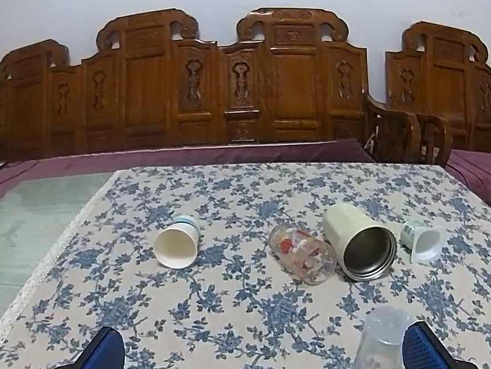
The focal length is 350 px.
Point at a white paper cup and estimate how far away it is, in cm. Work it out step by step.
Position in the image: (175, 247)
Edges: (155, 239), (198, 243)
Size in the image = sqrt((198 - 155)^2 + (243 - 239)^2) = 43 px
Physical size ≈ 6.9 cm
Depth = focal length * physical size / size in the image = 350 * 6.9 / 43 = 56.2 cm
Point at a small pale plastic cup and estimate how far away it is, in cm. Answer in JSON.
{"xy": [379, 357], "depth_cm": 31.1}
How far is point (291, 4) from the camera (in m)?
1.381
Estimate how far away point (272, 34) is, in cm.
142.2
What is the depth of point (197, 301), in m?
0.473
